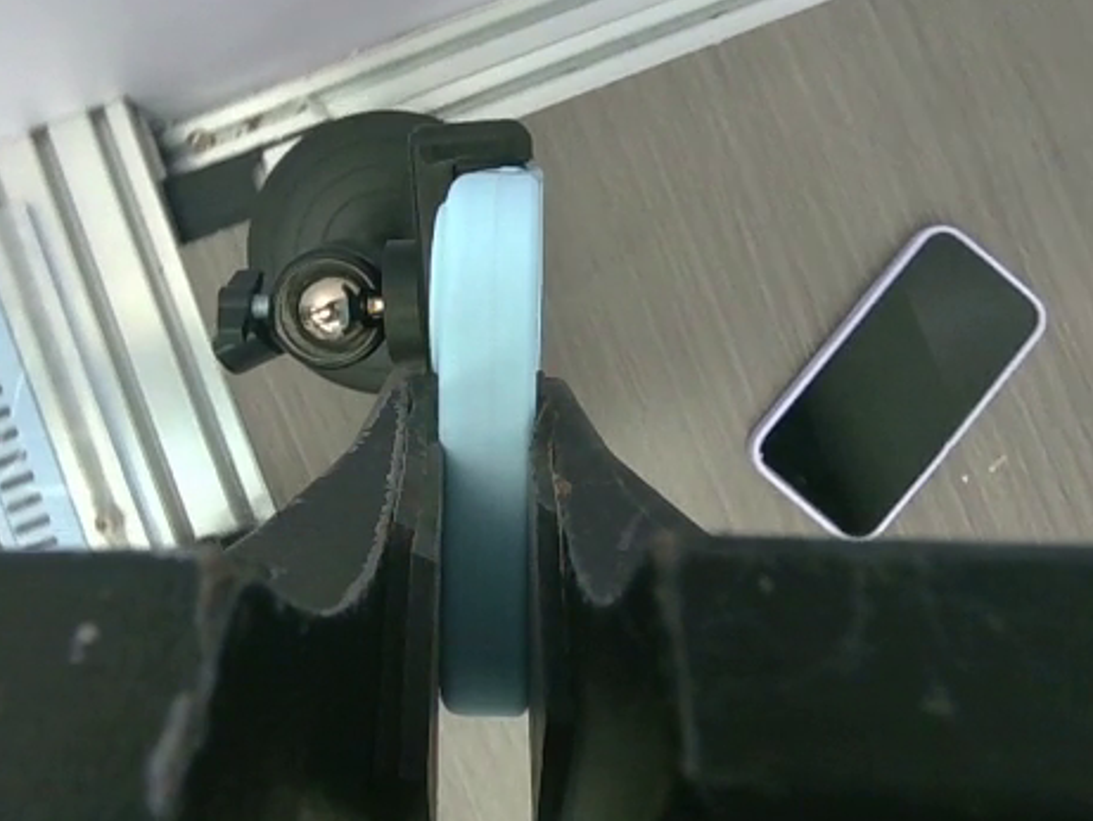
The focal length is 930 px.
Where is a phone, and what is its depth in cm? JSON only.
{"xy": [944, 326], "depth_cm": 44.4}
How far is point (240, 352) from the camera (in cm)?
25.2
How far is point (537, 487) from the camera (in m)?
0.101
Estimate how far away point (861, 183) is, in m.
0.460
